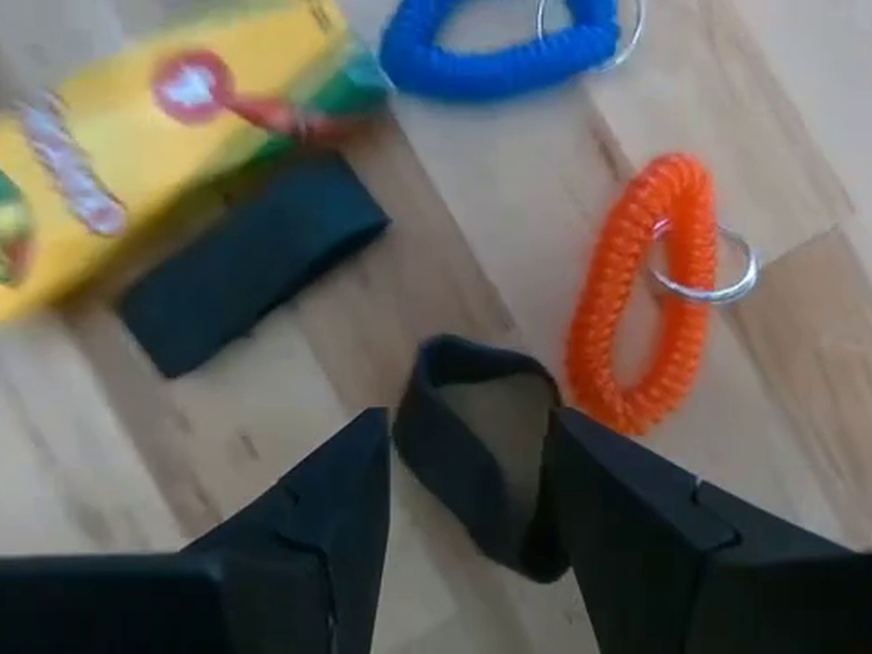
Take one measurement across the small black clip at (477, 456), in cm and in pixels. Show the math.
Actual size ≈ 4.7 cm
Endpoints: (472, 342), (483, 554)
Size in pixels = sqrt((483 - 472)^2 + (554 - 342)^2) = 212 px
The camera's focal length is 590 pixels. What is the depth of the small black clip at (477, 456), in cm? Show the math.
Depth = focal length * actual size / size in pixels = 590 * 4.7 / 212 = 13.1 cm
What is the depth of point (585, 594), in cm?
8.8
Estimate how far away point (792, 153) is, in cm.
14.3
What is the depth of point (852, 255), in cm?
14.3
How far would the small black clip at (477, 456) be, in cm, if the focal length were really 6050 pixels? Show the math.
Depth = focal length * actual size / size in pixels = 6050 * 4.7 / 212 = 134.1 cm
